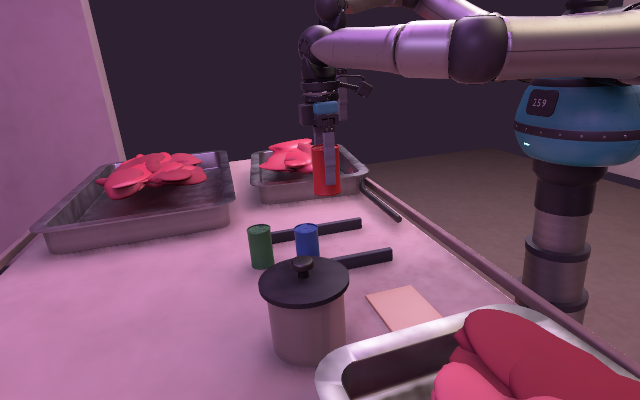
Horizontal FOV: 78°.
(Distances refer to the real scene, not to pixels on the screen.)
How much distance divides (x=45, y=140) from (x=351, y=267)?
2.366 m

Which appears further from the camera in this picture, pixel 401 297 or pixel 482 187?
pixel 482 187

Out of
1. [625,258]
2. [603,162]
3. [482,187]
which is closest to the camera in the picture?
[603,162]

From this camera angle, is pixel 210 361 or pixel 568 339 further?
pixel 210 361

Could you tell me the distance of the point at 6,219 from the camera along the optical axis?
246.6 cm

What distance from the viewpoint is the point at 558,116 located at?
68.3 cm

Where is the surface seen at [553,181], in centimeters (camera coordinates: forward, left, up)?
(75.1, -44.5, 3.5)

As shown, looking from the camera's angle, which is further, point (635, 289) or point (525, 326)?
point (635, 289)

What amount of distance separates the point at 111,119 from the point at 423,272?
2.354 m

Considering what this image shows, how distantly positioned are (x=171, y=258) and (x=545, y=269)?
2.774 feet

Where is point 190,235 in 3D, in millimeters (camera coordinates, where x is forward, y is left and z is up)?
(1102, 362, -99)

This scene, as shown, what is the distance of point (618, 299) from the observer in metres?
2.063

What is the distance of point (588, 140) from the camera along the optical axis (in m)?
0.656

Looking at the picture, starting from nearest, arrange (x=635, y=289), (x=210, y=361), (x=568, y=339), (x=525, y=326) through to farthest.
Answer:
(x=525, y=326)
(x=568, y=339)
(x=210, y=361)
(x=635, y=289)

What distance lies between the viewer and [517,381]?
379 mm

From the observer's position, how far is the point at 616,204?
10.658 ft

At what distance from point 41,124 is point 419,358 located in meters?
2.645

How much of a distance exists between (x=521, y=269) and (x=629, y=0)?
3.021 metres

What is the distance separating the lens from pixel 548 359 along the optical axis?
0.410 m

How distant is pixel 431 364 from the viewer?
553mm

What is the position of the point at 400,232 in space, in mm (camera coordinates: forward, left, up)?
(1023, -209, -84)

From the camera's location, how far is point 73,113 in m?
2.383

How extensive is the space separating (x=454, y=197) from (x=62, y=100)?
3.138m
